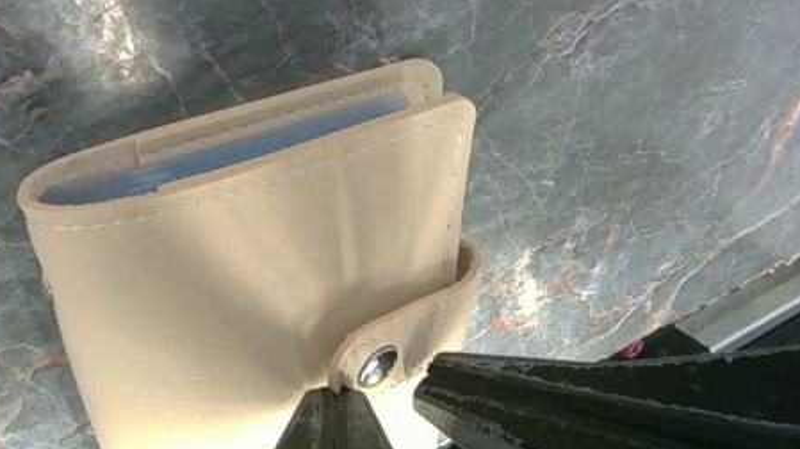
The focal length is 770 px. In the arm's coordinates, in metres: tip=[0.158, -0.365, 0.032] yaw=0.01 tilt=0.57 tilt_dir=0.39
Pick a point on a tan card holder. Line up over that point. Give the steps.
Tan card holder: at (257, 261)
Where the gripper would land: (275, 336)
Gap right in the image ≈ -0.011 m
Gap up in the image ≈ 0.035 m
Image right, in the arm's axes = (cos(yaw), sin(yaw)) = (cos(0.01), sin(0.01)) = (1.000, 0.010)
Image up, in the arm's axes = (-sin(yaw), cos(yaw)) = (-0.010, 1.000)
Move = gap right × image right + gap up × image up = -0.011 × (1.000, 0.010) + 0.035 × (-0.010, 1.000) = (-0.011, 0.035) m
New position = tip + move = (0.158, -0.365) + (-0.011, 0.035) = (0.147, -0.330) m
Length of the move = √((-0.011)² + 0.035²) = 0.037 m
Lined up before moving (within 0.02 m)? 0.037 ≥ 0.02, so no
